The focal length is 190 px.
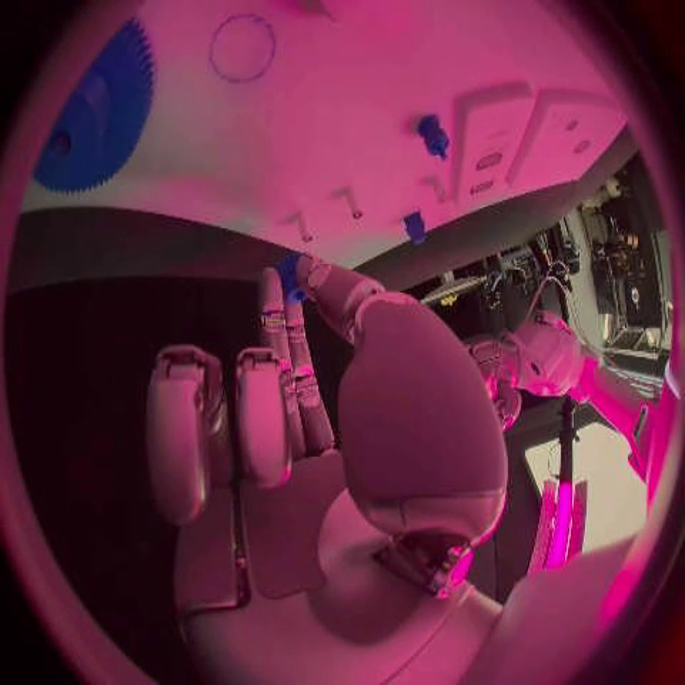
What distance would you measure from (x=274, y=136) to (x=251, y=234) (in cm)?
8.2

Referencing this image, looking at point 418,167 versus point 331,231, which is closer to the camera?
point 418,167

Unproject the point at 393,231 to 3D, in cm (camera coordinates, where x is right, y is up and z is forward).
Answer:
(6.8, 10.8, 21.4)

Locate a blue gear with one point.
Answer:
[93,107]

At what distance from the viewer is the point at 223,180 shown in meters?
0.084

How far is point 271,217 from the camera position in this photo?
132 mm

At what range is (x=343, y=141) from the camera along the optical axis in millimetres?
87

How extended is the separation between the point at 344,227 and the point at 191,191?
0.137 m

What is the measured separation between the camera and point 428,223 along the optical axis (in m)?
0.210

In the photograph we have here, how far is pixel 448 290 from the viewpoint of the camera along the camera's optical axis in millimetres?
1402

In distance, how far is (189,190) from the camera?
7.7 centimetres

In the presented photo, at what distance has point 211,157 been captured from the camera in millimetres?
67

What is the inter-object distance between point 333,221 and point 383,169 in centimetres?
6.3

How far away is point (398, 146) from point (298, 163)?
2.55 inches

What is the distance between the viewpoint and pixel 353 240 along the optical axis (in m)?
0.211

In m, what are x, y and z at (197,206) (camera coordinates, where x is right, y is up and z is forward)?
(-0.088, 0.069, 0.090)

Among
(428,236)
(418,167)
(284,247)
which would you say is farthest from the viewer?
(428,236)

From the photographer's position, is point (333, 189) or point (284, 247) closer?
point (333, 189)
